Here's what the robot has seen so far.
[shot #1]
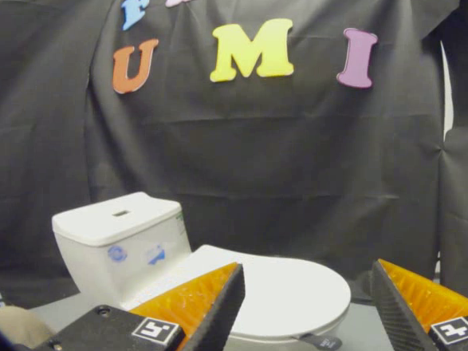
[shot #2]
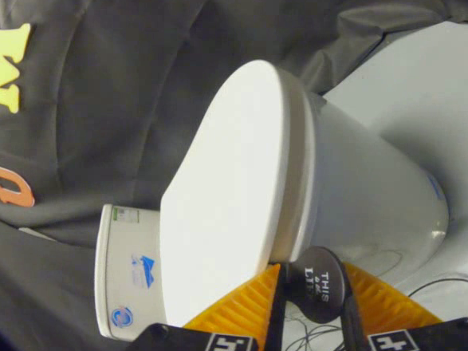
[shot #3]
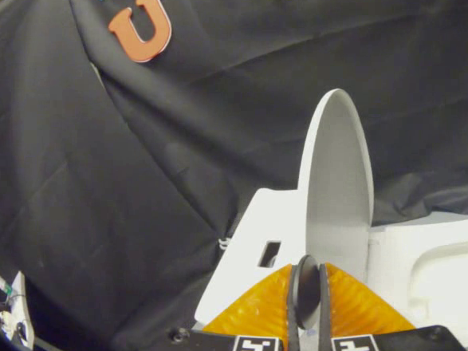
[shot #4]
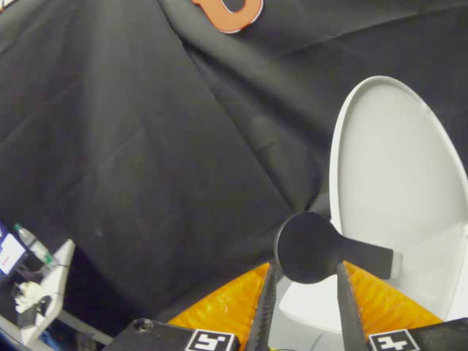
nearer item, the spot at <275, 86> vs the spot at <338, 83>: spot at <338, 83>
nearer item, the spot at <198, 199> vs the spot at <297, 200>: spot at <198, 199>
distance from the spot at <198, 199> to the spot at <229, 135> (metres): 0.34
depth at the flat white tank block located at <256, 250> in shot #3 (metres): 0.43
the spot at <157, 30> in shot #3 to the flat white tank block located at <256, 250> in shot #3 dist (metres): 0.91
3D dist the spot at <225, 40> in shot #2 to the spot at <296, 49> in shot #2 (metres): 0.25
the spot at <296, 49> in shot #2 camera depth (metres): 0.77
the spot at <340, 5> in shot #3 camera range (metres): 0.55
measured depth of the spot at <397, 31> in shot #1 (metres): 0.76
